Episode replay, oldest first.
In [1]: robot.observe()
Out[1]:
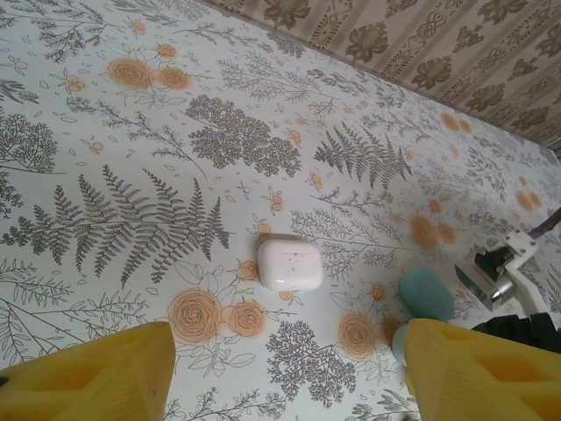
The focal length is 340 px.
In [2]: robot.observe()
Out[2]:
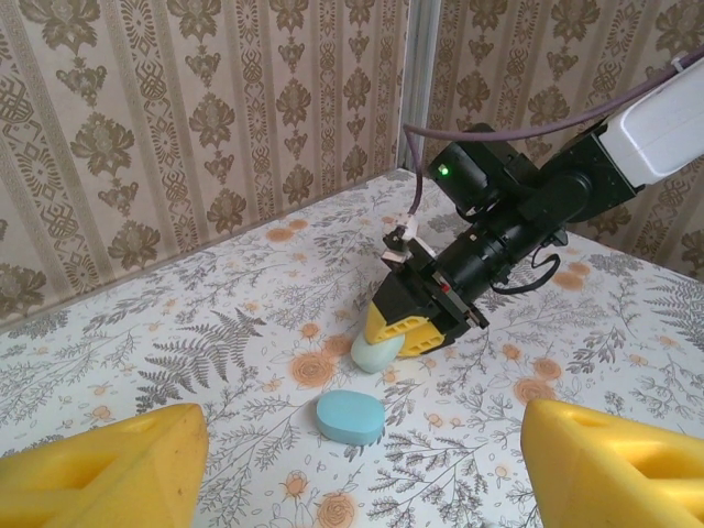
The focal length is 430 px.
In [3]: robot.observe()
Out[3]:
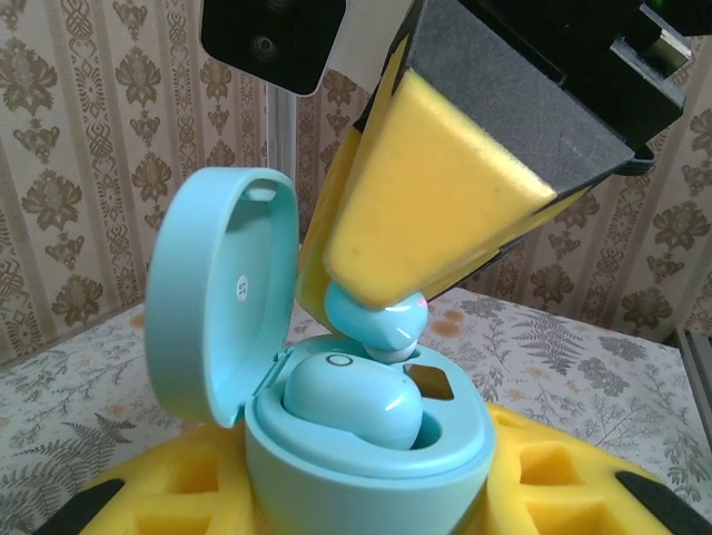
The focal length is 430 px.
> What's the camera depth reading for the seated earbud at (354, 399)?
2.3 inches
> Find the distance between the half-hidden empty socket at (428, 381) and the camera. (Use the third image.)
3.1 inches
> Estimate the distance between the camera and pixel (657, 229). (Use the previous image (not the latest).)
25.5 inches
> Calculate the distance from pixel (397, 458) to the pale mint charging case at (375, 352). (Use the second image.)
3.8 inches
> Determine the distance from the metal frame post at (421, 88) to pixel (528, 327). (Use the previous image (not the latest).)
21.0 inches
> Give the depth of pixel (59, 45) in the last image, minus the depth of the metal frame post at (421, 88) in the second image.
-13.6 inches
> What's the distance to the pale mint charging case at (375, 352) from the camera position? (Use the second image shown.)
16.3 inches
